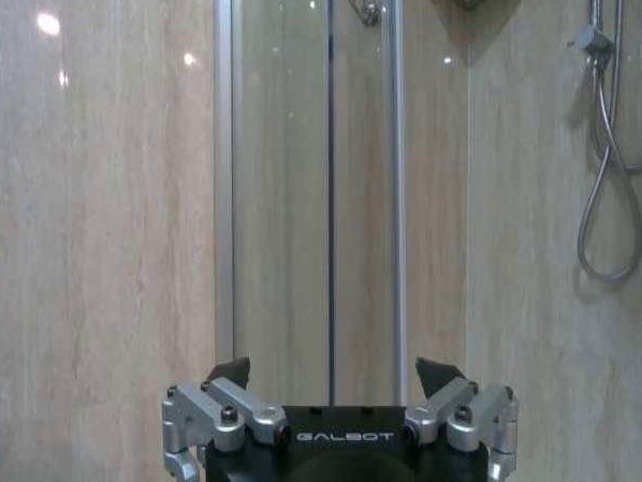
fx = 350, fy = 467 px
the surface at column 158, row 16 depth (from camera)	67 centimetres.
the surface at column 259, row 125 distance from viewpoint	75 centimetres.
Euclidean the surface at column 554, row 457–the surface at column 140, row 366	102 centimetres.
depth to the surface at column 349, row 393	91 centimetres.
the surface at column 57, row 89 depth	59 centimetres.
